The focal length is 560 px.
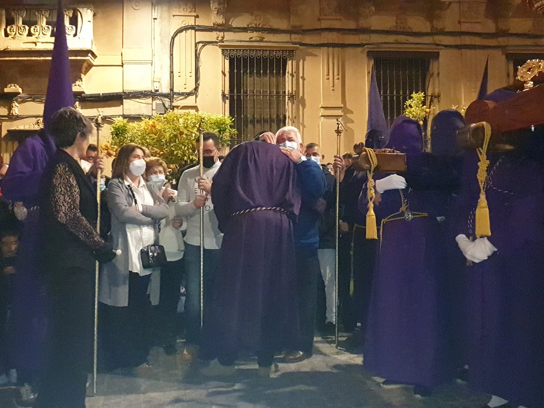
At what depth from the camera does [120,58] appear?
11.9 meters

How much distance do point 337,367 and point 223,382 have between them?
105 cm

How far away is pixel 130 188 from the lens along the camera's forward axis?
15.4ft

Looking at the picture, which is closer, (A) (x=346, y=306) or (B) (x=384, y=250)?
(B) (x=384, y=250)

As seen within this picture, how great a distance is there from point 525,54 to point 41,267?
12811 mm

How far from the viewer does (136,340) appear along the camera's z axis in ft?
15.7

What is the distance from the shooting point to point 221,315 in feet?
14.8

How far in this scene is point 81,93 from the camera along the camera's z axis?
11714 mm

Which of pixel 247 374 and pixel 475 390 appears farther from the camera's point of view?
pixel 247 374

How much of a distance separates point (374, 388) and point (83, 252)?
239cm

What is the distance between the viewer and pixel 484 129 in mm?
3231

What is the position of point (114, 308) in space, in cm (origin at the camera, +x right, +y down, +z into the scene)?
(-134, 89, 468)

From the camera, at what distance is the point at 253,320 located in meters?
4.48

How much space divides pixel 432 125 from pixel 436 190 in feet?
1.70

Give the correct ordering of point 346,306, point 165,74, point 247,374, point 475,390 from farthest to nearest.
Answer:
point 165,74
point 346,306
point 247,374
point 475,390

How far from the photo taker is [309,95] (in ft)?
40.8

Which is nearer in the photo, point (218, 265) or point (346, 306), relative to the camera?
point (218, 265)

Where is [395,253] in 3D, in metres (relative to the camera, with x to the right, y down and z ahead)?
(0.91, 0.36, 4.17)

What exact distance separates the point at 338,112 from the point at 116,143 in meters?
6.74

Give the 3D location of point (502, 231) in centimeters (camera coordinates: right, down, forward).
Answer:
(145, 17, 359)

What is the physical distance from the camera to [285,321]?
14.9 feet

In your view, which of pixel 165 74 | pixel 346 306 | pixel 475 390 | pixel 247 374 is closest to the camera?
pixel 475 390

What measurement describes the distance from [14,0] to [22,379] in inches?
400
